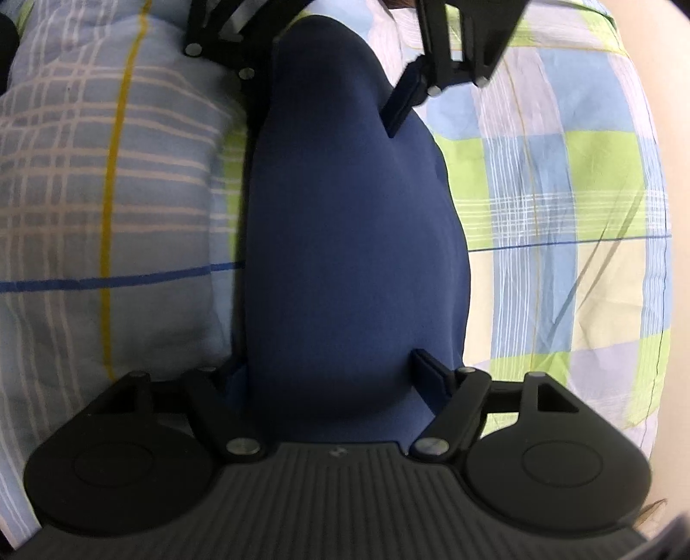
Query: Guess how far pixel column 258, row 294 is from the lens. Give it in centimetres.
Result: 10.8
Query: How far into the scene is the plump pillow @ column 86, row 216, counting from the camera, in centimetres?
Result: 7.4
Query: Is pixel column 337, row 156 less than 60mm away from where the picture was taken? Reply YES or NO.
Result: NO.
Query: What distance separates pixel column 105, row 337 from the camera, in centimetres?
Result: 7.9
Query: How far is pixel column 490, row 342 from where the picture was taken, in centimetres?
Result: 42.6
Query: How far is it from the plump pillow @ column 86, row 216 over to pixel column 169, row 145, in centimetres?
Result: 4.1
